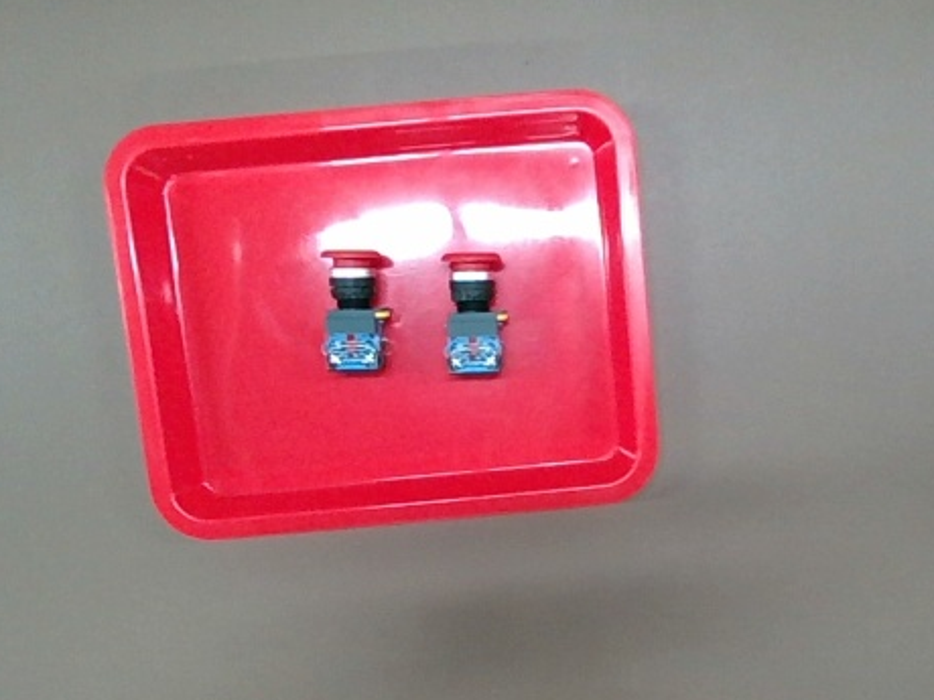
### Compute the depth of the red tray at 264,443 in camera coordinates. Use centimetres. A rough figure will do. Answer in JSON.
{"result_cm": 53}

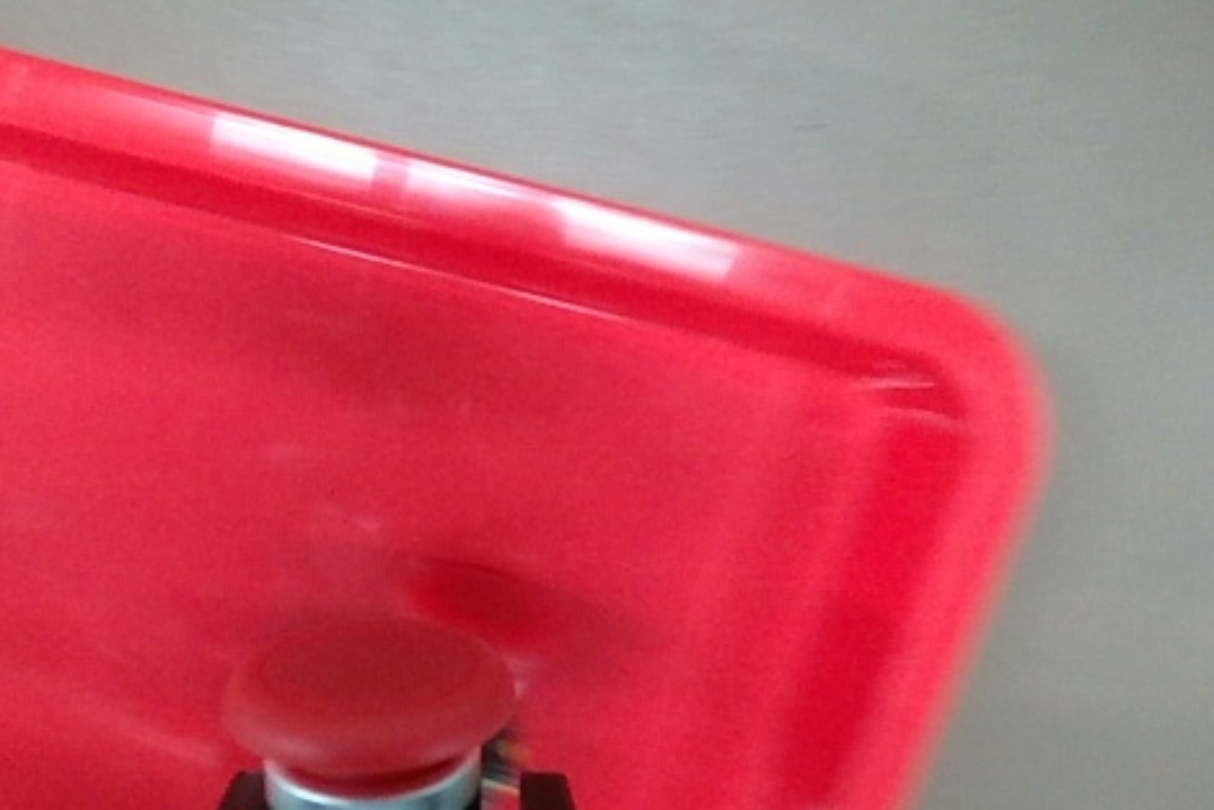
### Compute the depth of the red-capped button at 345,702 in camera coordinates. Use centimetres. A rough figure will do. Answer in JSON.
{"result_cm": 13}

